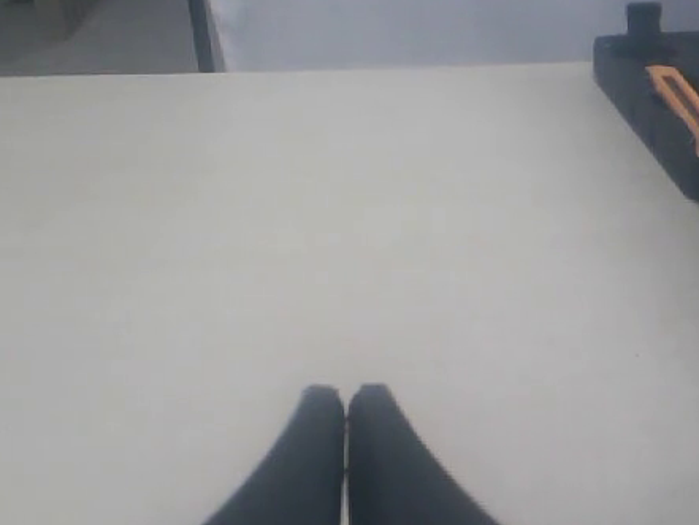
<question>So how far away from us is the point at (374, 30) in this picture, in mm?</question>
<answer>747 mm.</answer>
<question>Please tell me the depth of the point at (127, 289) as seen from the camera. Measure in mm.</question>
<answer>444 mm.</answer>
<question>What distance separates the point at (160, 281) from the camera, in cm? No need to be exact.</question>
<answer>45 cm.</answer>
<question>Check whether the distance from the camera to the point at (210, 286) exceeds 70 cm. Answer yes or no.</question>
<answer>No.</answer>
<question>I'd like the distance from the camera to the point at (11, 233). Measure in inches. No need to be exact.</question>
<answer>19 in.</answer>
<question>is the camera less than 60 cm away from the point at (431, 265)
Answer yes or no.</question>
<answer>Yes.</answer>
